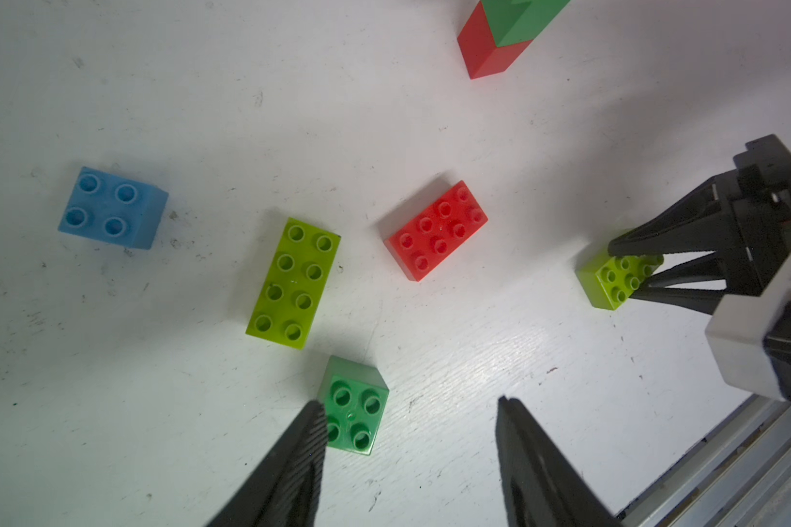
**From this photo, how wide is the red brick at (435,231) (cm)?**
roughly 3.2 cm

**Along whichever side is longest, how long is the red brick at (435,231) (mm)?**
roughly 66 mm

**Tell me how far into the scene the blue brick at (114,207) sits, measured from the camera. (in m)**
roughly 0.161 m

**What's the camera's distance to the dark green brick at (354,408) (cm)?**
roughly 16.6 cm

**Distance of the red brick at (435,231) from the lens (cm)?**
roughly 20.8 cm

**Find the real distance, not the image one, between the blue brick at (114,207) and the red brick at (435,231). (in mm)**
roughly 169 mm

